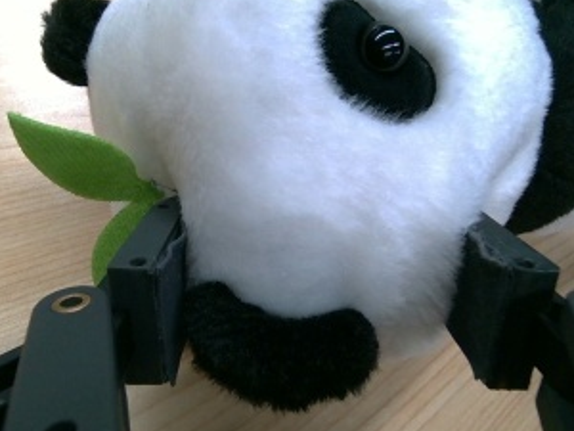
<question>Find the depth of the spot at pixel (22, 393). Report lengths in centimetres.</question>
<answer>4.9 centimetres</answer>
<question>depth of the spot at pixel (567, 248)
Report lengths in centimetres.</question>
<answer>21.6 centimetres</answer>
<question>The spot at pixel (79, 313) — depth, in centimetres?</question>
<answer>6.5 centimetres</answer>
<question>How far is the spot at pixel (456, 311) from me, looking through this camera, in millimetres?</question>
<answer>89 millimetres</answer>
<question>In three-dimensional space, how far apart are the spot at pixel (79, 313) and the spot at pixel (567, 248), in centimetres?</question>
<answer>23.1 centimetres</answer>
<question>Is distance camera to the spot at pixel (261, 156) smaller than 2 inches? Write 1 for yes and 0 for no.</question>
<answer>0</answer>
